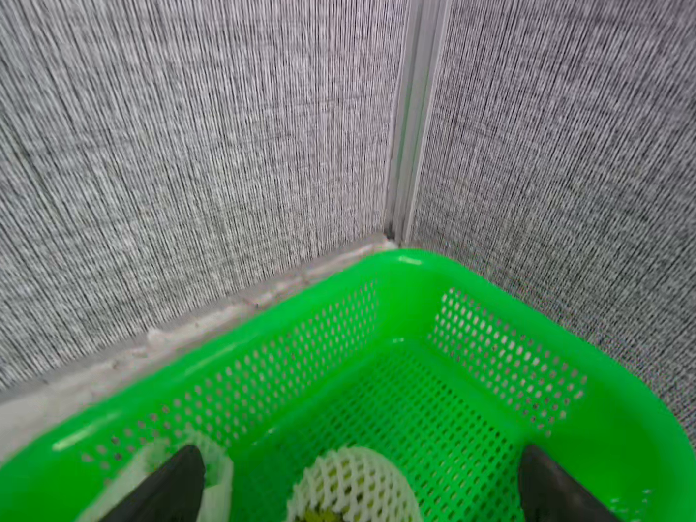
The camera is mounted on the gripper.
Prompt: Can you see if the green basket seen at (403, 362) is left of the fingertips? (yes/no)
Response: No

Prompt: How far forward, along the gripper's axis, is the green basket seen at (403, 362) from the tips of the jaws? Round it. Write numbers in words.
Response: Twenty centimetres

